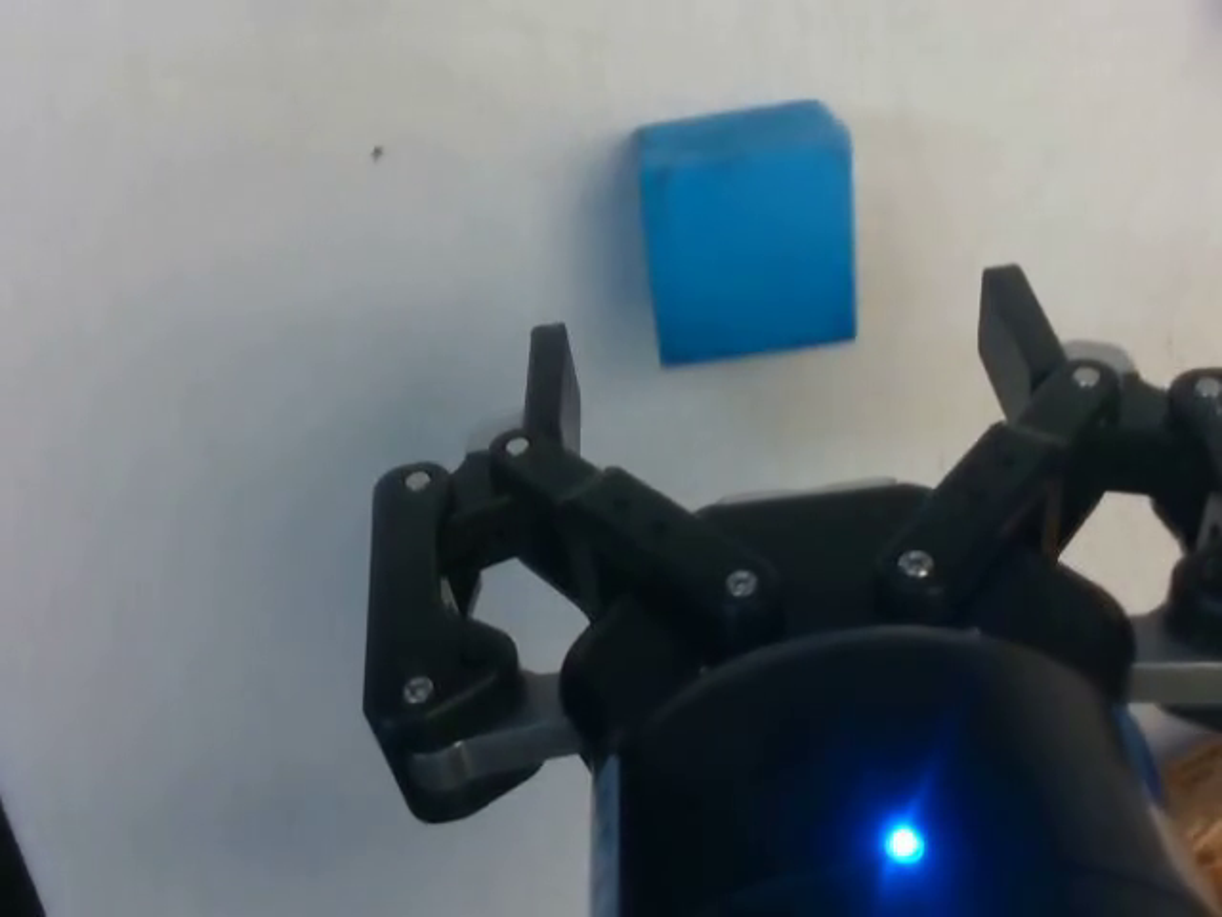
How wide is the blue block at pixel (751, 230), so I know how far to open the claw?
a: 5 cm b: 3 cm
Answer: a: 5 cm
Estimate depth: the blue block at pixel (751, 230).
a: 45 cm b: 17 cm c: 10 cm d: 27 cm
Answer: d: 27 cm
